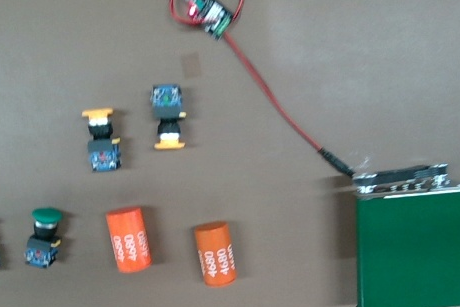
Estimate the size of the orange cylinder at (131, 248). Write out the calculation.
Real span ~ 8.6 cm
Edge pixels: (122, 208), (136, 271)
Span in the image = sqrt((136 - 122)**2 + (271 - 208)**2) = 65 px
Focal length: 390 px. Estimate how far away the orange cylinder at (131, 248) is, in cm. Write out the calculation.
Distance from the camera = focal length * real span / span in the image = 390 * 8.6 / 65 = 51.6 cm
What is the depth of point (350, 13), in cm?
47.1
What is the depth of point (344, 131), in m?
0.504
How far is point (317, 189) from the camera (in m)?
0.522
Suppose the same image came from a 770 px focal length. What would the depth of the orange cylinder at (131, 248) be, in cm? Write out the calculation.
Distance from the camera = focal length * real span / span in the image = 770 * 8.6 / 65 = 101.9 cm
